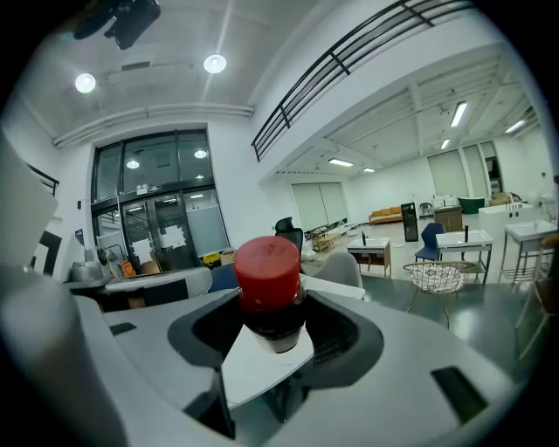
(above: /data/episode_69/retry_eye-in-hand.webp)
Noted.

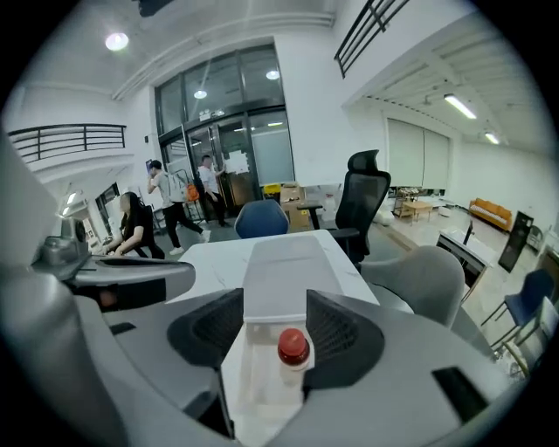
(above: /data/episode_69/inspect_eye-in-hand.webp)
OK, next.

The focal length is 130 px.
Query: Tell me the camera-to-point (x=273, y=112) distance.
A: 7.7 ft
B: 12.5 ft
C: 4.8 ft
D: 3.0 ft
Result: A
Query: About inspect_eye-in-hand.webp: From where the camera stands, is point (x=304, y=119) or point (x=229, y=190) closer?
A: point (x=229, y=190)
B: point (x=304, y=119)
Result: B
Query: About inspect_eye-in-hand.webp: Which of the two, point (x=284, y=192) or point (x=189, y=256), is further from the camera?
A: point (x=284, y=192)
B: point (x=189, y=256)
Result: A
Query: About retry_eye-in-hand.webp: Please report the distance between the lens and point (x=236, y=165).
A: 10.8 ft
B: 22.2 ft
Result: A
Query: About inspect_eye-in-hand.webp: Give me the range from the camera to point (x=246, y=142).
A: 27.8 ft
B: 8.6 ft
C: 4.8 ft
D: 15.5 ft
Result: B
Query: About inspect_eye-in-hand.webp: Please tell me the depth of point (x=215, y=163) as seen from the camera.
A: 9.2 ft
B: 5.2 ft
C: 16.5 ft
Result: A
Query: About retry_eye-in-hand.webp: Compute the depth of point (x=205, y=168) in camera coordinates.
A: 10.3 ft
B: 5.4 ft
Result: A
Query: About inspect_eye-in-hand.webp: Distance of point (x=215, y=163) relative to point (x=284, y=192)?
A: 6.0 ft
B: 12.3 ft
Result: A
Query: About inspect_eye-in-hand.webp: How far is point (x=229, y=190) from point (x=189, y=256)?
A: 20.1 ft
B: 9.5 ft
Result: B
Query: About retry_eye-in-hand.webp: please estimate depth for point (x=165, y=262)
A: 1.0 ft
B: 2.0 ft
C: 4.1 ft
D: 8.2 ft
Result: D
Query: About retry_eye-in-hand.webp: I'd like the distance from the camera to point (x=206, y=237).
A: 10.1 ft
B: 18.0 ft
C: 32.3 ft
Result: A
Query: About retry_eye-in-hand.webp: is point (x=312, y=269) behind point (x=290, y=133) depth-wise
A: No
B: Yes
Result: B
